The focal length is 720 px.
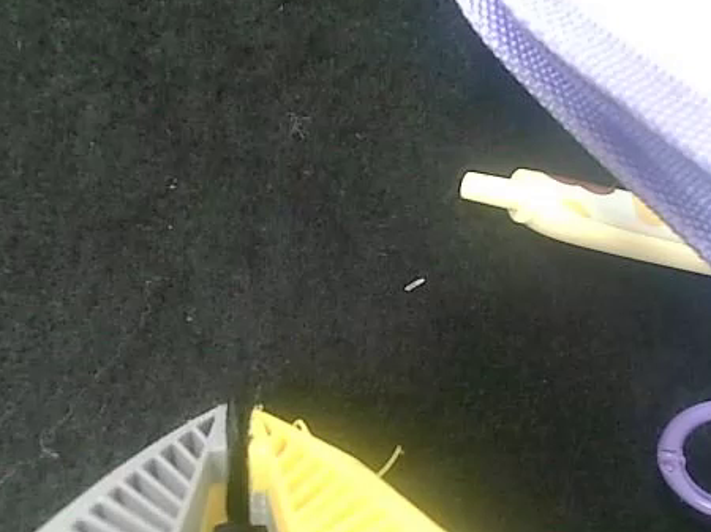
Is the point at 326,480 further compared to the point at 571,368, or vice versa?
the point at 571,368

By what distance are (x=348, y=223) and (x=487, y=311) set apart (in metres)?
0.034

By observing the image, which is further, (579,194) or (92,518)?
(579,194)

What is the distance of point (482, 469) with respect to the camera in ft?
0.476

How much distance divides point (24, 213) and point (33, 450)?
4.8 centimetres

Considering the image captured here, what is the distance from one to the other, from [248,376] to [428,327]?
38 mm

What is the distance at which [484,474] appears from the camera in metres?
0.145

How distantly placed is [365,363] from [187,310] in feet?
0.126

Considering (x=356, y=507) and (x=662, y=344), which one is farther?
(x=662, y=344)

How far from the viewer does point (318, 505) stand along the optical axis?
0.102 m

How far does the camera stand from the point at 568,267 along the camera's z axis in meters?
0.154

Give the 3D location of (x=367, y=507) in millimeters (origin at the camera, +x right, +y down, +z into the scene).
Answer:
(2, 34, 100)

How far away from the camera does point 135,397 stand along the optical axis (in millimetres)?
141

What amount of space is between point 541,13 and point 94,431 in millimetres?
113

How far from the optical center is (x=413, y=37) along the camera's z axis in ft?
0.526

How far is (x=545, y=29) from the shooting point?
4.89 inches

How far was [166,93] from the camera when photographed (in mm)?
153

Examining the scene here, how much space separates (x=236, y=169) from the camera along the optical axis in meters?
0.152

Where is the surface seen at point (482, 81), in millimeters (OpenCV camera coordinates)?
(27, -40, 160)

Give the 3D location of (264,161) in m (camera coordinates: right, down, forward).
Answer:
(-0.019, -0.022, 0.153)
